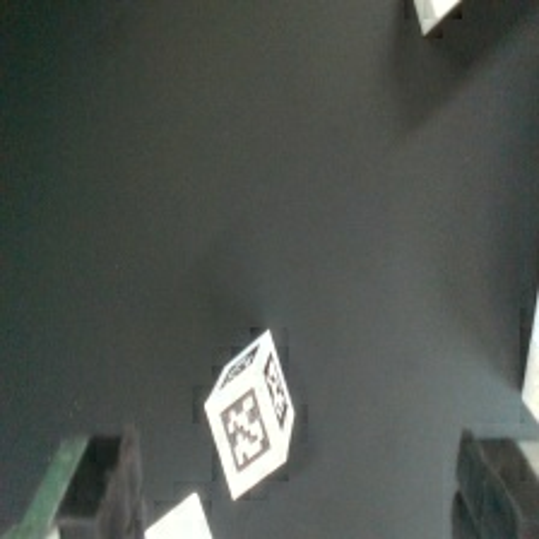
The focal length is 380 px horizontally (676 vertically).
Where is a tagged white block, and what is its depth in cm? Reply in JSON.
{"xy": [249, 410], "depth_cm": 18.3}
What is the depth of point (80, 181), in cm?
22.0
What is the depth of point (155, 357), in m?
0.224
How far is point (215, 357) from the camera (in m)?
0.216
